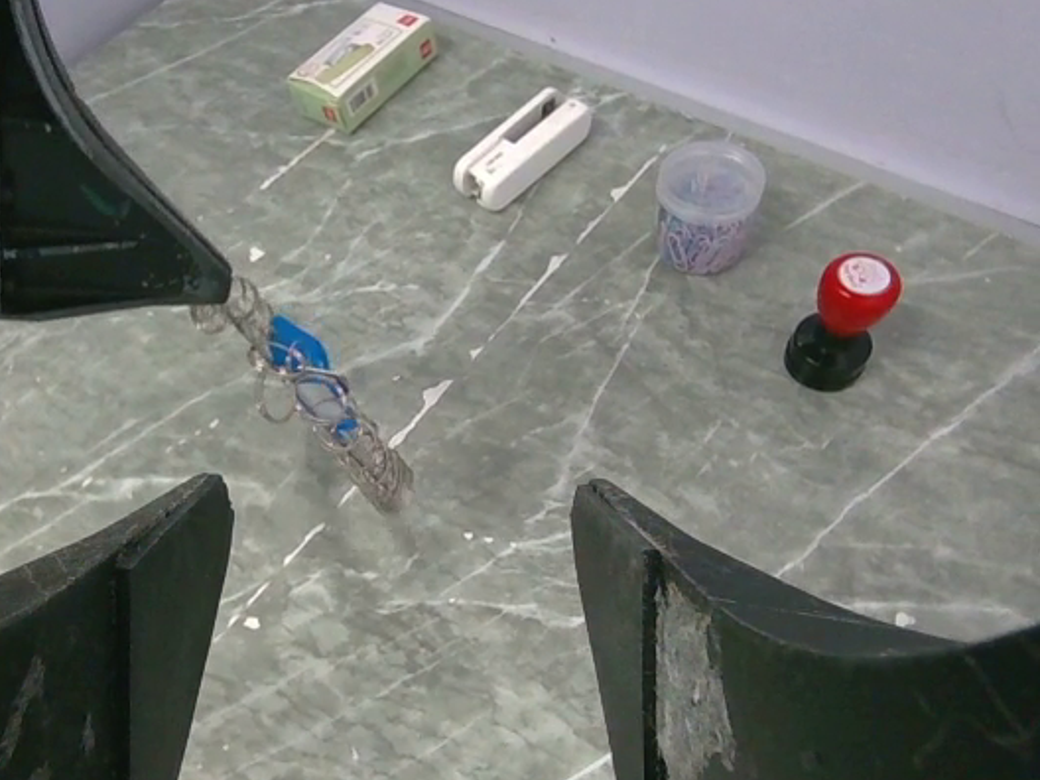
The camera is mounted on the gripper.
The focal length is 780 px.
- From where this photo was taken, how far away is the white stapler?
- 52 centimetres
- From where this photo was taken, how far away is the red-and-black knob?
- 38 centimetres
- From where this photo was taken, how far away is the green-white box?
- 58 centimetres
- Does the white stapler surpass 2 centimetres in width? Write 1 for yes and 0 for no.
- 1
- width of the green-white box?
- 6 centimetres
